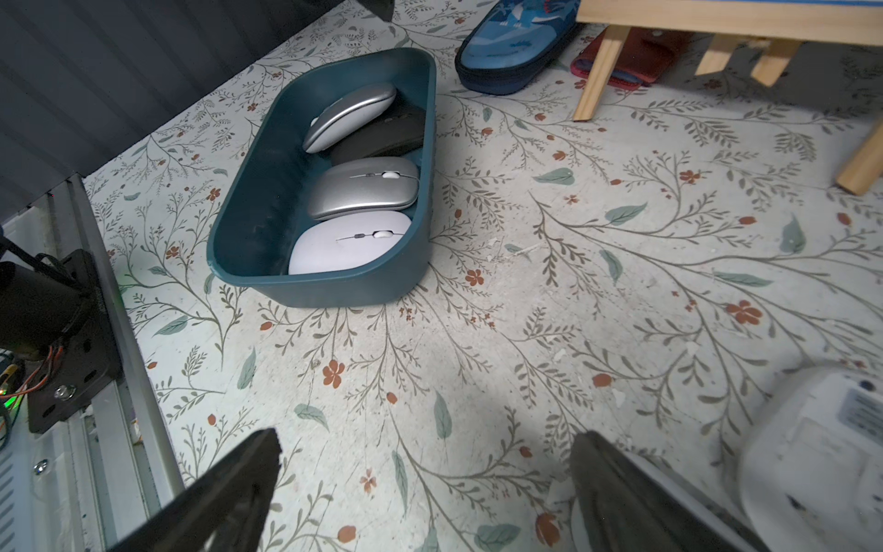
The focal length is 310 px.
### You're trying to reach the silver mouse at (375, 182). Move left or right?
Left.

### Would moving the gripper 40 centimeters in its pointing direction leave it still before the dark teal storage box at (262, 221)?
Nope.

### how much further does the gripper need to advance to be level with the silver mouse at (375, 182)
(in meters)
0.210 meters.

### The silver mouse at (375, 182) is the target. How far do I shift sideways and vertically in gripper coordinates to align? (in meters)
0.048 meters left and 0.032 meters up.

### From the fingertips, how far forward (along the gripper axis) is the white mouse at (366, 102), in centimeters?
26.2 centimeters.

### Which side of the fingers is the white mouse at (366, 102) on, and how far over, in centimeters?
6.0 centimeters left.

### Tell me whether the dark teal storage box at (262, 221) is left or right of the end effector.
Left.

